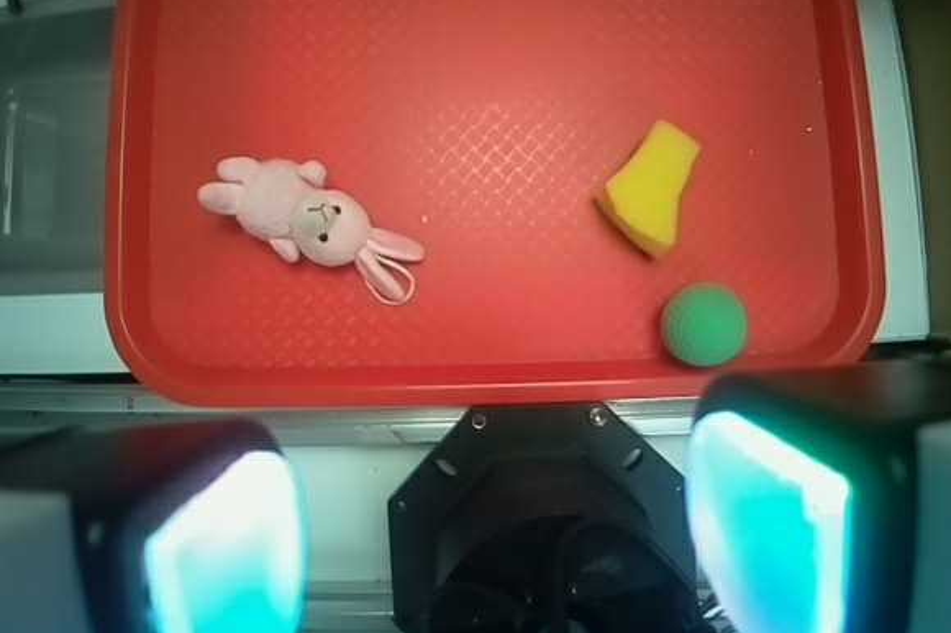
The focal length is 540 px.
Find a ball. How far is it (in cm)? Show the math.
Position in the image: (704, 323)
Edges: (663, 325), (746, 325)
Apparent size = 746 - 663 = 83 px
Physical size ≈ 4.0 cm
Distance = focal length × physical size / apparent size = 540 × 4.0 / 83 = 26.0 cm
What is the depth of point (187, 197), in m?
0.288
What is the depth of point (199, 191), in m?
0.260
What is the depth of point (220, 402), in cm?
27.0
